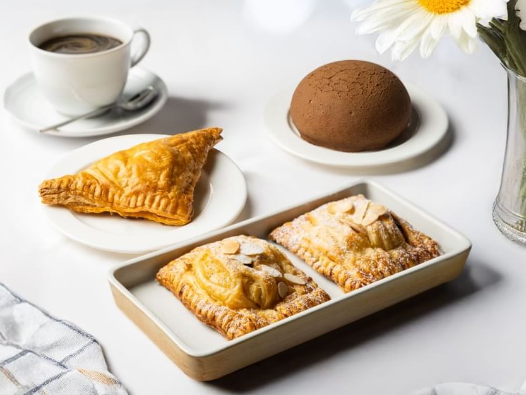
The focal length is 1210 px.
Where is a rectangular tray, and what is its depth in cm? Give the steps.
Position in the image: (295, 327)
Edges: (131, 320), (470, 246)
Apparent span = √((470 − 131)² + (320 − 246)²) = 347 px
Real span ≈ 24.8 cm
Distance = focal length × real span ÷ apparent span = 1210 × 24.8 ÷ 347 = 86.5 cm
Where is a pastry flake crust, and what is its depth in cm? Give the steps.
Position in the image: (139, 179)
Edges: (42, 202), (220, 139)
Apparent span = √((220 − 42)² + (202 − 139)²) = 189 px
Real span ≈ 15.2 cm
Distance = focal length × real span ÷ apparent span = 1210 × 15.2 ÷ 189 = 97.3 cm
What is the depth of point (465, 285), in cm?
92.4
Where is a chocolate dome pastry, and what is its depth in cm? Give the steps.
Position in the image: (351, 107)
Edges: (290, 107), (410, 105)
Apparent span = √((410 − 290)² + (107 − 105)²) = 120 px
Real span ≈ 10.7 cm
Distance = focal length × real span ÷ apparent span = 1210 × 10.7 ÷ 120 = 107.9 cm
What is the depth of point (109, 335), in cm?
87.8
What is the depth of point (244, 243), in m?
0.894
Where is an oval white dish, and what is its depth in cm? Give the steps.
Position in the image: (391, 155)
Edges: (269, 136), (445, 133)
Apparent span = √((445 − 269)² + (136 − 133)²) = 176 px
Real span ≈ 15.8 cm
Distance = focal length × real span ÷ apparent span = 1210 × 15.8 ÷ 176 = 108.6 cm
